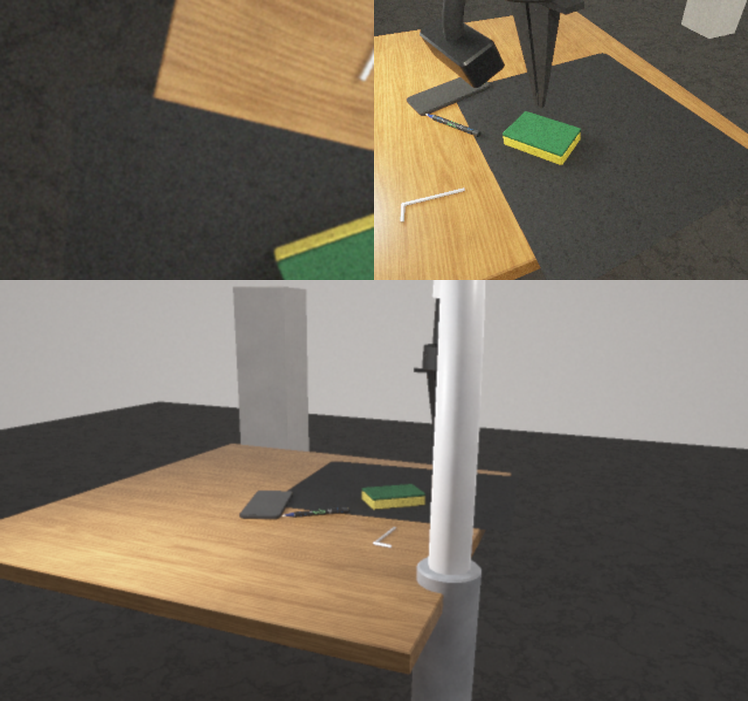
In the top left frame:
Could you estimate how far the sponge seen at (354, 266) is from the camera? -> 204 mm
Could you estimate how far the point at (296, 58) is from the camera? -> 216 mm
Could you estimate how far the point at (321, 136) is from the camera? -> 219 mm
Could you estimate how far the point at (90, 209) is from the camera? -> 256 mm
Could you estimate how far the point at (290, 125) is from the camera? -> 222 mm
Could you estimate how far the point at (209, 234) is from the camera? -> 244 mm
